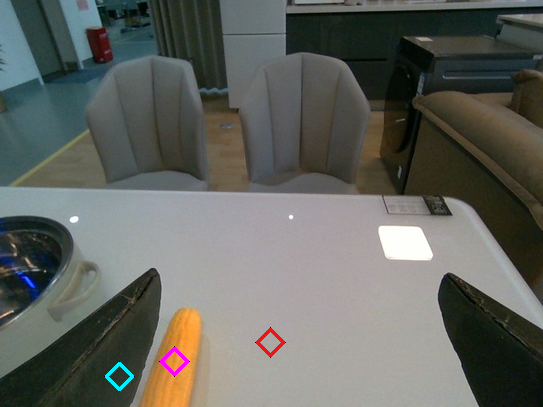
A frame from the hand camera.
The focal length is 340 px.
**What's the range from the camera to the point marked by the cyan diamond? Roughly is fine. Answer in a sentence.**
The photo places the point marked by the cyan diamond at a depth of 3 inches.

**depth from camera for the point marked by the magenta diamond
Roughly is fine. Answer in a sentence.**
The point marked by the magenta diamond is at a depth of 15 inches.

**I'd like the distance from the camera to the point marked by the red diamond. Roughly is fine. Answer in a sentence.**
Seen from the camera, the point marked by the red diamond lies at a depth of 18 inches.

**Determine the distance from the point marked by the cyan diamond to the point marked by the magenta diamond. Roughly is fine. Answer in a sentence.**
The straight-line distance between the point marked by the cyan diamond and the point marked by the magenta diamond is 14 inches.

